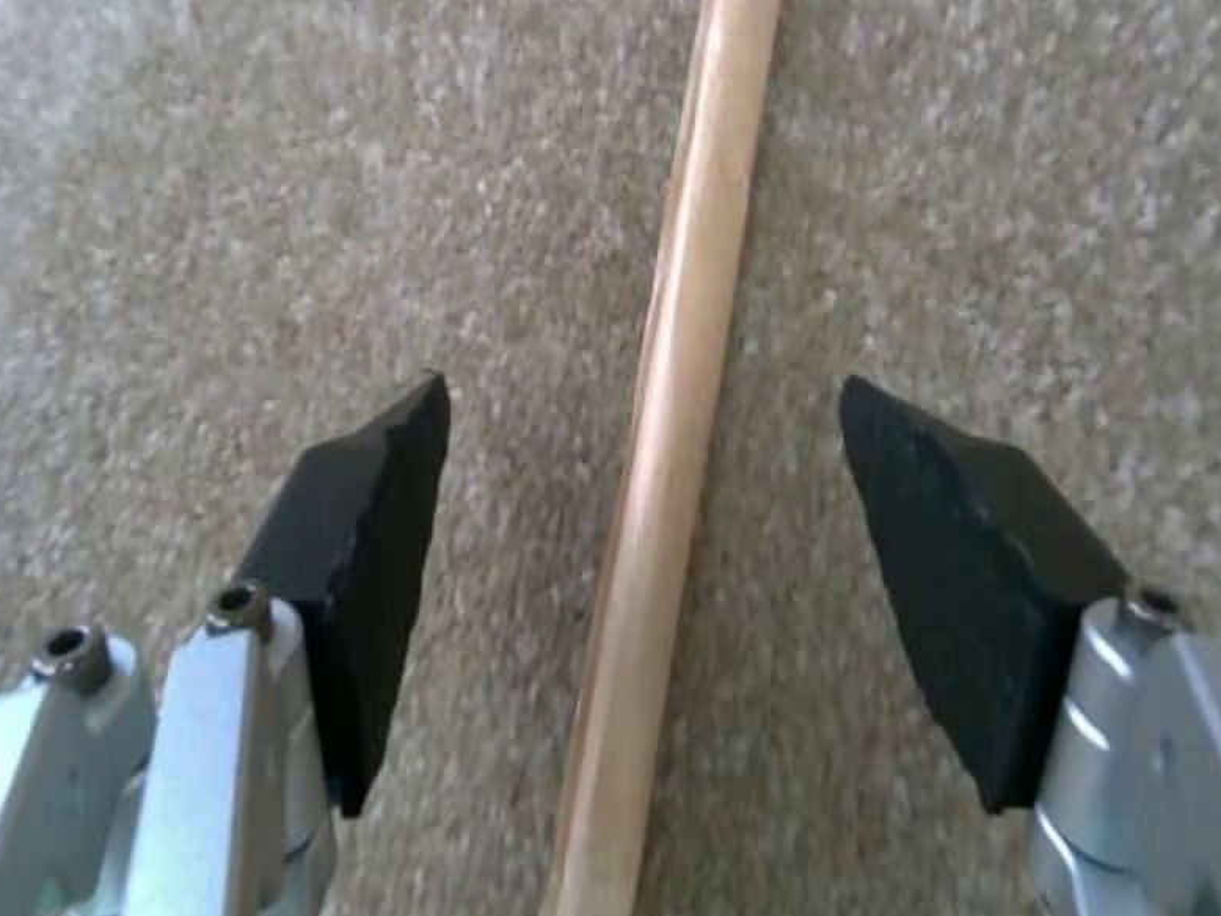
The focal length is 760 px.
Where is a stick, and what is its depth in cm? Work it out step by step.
Location: (683, 345)
Opposite edges: (634, 395), (716, 410)
Size in the image = √((716 - 634)² + (410 - 395)²) = 83 px
Physical size ≈ 1.4 cm
Distance from the camera = focal length · physical size / size in the image = 760 · 1.4 / 83 = 12.8 cm
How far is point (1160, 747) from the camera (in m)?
0.068
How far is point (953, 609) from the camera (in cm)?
9.3
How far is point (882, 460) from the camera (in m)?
0.109
